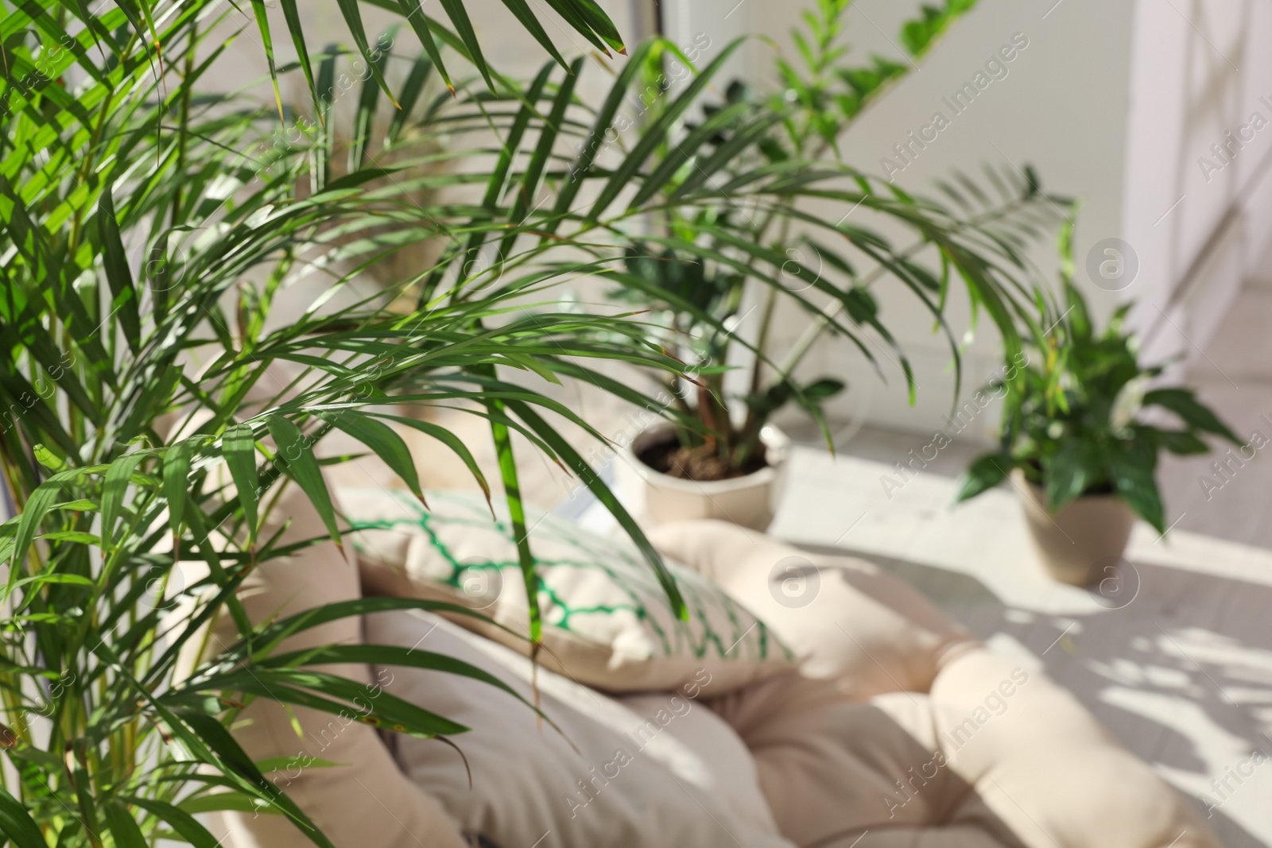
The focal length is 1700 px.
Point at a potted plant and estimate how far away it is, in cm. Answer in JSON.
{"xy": [1087, 436], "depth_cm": 201.8}
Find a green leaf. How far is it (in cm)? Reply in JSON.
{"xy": [604, 497], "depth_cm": 108.6}
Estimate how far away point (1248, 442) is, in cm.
236.9
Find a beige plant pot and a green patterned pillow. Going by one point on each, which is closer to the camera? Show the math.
Beige plant pot: at (707, 495), depth ~ 205.3 cm
Green patterned pillow: at (572, 593), depth ~ 151.3 cm
Compare the depths: 151.3 < 205.3
Answer: green patterned pillow
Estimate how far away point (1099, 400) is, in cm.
199.0
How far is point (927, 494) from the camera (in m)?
2.340
